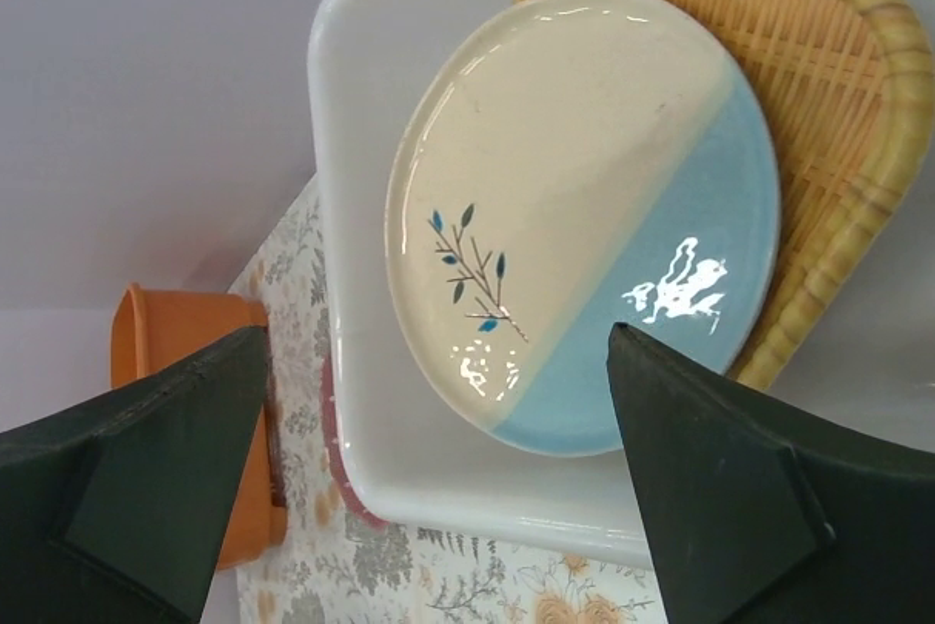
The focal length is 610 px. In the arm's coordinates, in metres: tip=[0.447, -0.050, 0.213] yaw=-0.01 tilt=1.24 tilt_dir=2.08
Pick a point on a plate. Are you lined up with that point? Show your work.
Plate: pixel (584, 176)
Where the gripper would land if lowered vertically: (712, 332)
Offset right in the image ≈ -0.051 m
Offset up in the image ≈ 0.065 m
Image right, in the arm's axes = (cos(yaw), sin(yaw)) = (cos(-0.01), sin(-0.01)) = (1.000, -0.010)
Image up, in the arm's axes = (-sin(yaw), cos(yaw)) = (0.010, 1.000)
Move = offset right × image right + offset up × image up = -0.051 × (1.000, -0.010) + 0.065 × (0.010, 1.000) = (-0.050, 0.066) m
Target = tip + move = (0.447, -0.050) + (-0.050, 0.066) = (0.397, 0.016) m
Distance to move = √((-0.050)² + 0.066²) = 0.083 m
Lined up (within 0.02 m)? 0.083 ≥ 0.02, so no
